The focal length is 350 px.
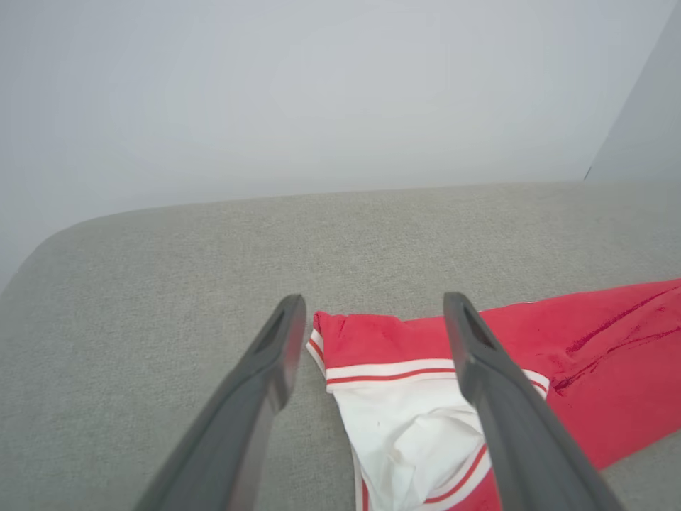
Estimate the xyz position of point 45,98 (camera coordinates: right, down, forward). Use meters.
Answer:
(-0.414, -0.221, 0.508)

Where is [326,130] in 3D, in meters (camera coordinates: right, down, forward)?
(-0.023, -0.213, 0.593)

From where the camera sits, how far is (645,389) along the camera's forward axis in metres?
0.261

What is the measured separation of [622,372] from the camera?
0.271 m

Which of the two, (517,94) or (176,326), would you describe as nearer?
(176,326)

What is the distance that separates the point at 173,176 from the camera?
24.23 inches

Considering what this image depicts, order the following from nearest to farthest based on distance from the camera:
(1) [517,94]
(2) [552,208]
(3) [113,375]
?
1. (3) [113,375]
2. (2) [552,208]
3. (1) [517,94]

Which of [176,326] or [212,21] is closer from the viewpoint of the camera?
[176,326]

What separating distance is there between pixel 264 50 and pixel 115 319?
1.309ft

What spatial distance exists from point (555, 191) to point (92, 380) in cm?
55.9

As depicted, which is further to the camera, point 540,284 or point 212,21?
point 212,21

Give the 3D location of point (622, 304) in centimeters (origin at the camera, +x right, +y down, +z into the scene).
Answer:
(27.9, 4.9, 31.3)

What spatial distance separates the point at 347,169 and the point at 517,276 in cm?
39.3

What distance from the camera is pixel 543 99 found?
60.1 cm

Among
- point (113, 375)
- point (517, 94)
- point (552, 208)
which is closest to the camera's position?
point (113, 375)

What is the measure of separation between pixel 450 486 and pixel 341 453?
7.7cm

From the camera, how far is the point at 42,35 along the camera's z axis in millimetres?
453

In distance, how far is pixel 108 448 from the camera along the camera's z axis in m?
0.259

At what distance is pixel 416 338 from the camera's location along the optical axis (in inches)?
10.98

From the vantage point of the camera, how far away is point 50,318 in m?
0.352

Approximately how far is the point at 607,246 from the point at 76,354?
1.796 ft

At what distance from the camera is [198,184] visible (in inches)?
24.86

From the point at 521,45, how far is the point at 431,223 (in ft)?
1.248
